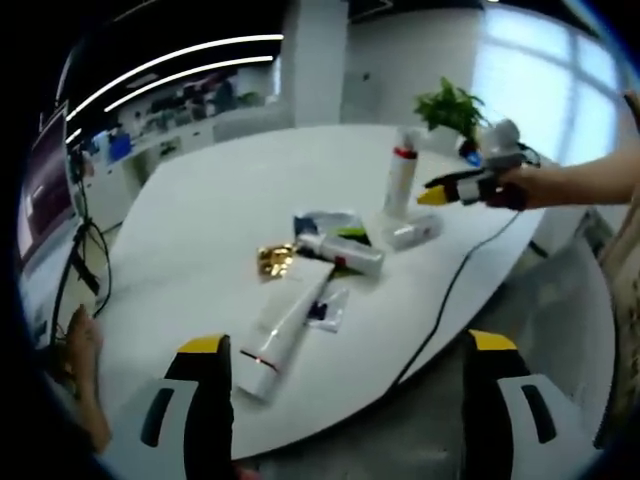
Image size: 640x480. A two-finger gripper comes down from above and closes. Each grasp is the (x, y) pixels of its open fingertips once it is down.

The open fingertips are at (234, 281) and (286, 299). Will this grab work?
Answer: No

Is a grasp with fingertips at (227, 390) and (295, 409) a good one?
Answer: No

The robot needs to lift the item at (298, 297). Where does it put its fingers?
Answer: [[264, 300], [320, 312]]

